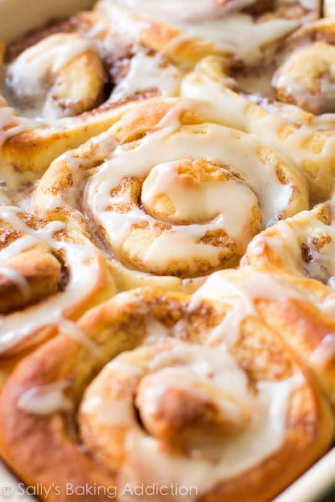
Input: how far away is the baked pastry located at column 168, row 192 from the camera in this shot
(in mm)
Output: 332 mm
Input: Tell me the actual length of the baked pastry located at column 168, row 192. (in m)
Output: 0.090 m
